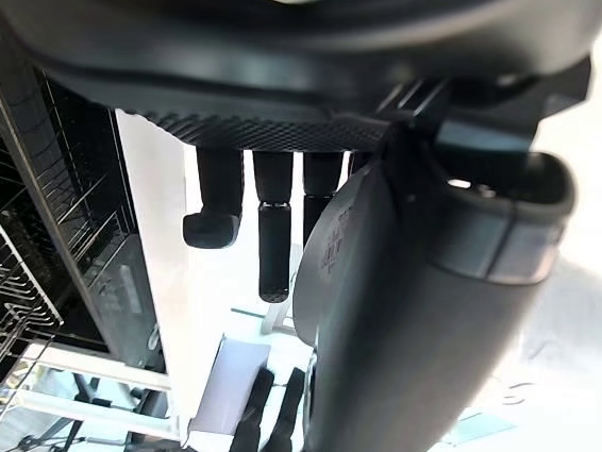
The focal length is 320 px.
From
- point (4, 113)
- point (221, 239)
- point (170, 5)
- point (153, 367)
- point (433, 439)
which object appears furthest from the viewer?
point (153, 367)

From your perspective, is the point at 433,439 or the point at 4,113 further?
the point at 4,113

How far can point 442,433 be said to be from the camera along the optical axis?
0.208 feet

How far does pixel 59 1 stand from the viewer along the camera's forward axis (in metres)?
0.039

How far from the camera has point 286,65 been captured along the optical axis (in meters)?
0.042

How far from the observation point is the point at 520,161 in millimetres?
48

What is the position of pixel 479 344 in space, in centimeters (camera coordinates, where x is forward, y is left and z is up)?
(4.9, -2.9, -1.9)

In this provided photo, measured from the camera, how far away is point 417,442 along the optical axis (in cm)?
6.4

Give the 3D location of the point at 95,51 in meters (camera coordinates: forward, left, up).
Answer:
(0.042, 0.027, 0.023)

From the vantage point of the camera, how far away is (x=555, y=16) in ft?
0.124

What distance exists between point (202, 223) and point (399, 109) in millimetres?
104

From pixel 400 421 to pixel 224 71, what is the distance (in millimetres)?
69

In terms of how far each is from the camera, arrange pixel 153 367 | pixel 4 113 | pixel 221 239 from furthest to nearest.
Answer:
pixel 153 367, pixel 4 113, pixel 221 239

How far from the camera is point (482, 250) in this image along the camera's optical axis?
42 millimetres

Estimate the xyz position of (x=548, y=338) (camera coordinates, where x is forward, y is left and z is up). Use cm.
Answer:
(11.7, -9.4, -4.3)

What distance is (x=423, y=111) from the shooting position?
2.00 inches

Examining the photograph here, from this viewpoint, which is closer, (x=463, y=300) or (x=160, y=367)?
(x=463, y=300)

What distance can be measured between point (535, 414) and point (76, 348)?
0.699 m

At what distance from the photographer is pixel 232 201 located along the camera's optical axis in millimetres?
142

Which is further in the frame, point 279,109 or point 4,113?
point 4,113

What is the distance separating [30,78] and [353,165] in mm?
268

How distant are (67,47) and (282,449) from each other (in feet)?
0.698

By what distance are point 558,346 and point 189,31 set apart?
6.03 inches
